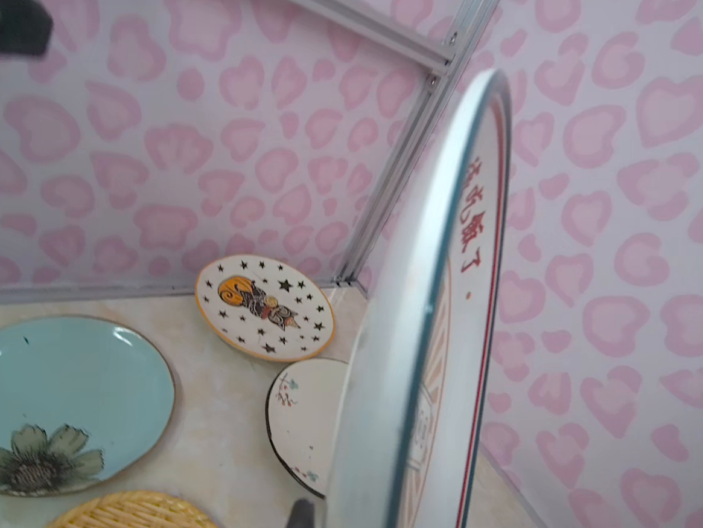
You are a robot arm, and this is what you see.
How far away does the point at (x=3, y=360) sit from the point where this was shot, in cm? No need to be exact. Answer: 38 cm
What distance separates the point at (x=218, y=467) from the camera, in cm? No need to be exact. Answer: 41 cm
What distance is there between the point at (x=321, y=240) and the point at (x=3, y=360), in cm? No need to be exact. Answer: 52 cm
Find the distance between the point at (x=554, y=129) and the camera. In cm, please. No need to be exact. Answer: 58 cm
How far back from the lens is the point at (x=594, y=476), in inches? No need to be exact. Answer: 21 in
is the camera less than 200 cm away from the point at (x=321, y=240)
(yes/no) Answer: Yes
